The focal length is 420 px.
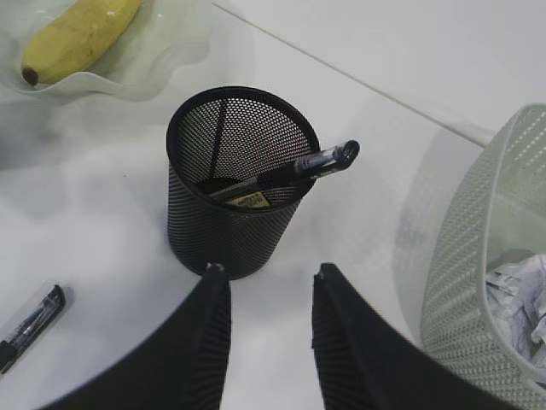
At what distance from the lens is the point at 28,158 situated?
0.304 meters

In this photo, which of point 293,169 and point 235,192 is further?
point 235,192

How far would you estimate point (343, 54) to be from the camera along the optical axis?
0.445m

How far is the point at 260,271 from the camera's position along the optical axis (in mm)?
296

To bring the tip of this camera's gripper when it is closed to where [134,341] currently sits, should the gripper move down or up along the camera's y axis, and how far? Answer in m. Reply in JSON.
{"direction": "down", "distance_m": 0.067}

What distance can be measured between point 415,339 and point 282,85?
0.247 metres

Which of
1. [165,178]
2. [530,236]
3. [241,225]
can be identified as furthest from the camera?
[530,236]

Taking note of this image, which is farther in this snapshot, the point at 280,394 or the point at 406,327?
the point at 406,327

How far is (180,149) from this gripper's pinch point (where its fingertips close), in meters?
0.140

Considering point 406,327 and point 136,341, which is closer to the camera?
point 136,341

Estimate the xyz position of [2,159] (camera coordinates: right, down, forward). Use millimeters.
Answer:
(-194, -21, 299)

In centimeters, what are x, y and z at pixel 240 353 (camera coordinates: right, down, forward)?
(-2.2, 10.3, 26.4)

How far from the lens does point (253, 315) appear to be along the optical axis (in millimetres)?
278

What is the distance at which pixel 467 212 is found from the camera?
0.280m

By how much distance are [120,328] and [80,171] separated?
12.0 centimetres

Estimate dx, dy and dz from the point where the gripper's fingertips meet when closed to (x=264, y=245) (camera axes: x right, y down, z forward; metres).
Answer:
(-0.005, 0.009, 0.132)

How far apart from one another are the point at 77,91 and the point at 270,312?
0.227 m

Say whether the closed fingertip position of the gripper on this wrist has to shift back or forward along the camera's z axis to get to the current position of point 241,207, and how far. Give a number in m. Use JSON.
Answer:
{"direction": "forward", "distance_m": 0.080}

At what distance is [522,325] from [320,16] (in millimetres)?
360

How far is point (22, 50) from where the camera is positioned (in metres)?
0.349

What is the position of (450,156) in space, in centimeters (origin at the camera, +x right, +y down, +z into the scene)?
(16.6, -3.0, 39.7)

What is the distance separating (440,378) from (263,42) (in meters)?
0.406

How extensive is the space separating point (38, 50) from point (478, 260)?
1.039 feet

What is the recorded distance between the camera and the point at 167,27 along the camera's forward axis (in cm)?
39.4

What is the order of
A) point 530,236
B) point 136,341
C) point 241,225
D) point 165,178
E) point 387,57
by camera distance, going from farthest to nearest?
point 387,57, point 530,236, point 165,178, point 136,341, point 241,225

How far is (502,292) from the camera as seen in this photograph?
0.297 meters

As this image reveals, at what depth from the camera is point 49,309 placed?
246 millimetres
